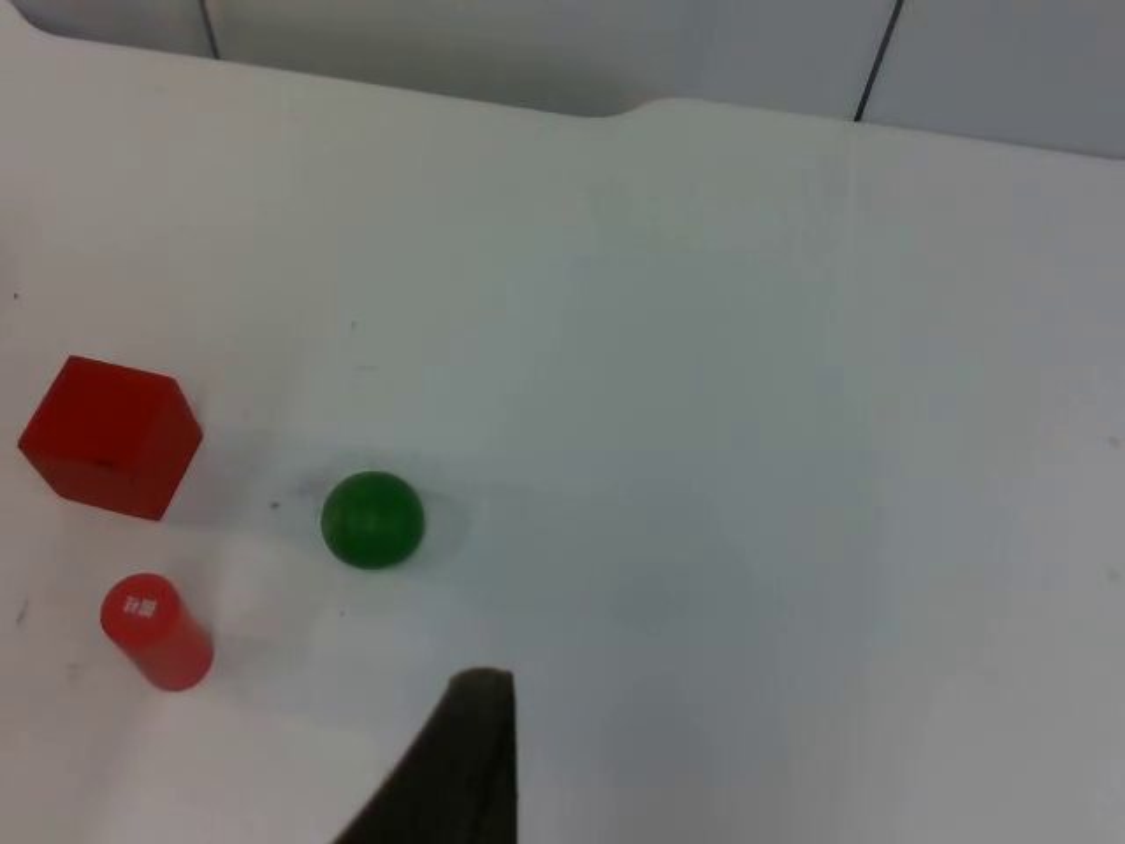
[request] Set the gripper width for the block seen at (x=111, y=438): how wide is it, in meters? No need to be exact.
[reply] about 0.07 m
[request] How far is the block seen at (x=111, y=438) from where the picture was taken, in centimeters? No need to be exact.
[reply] about 45 cm
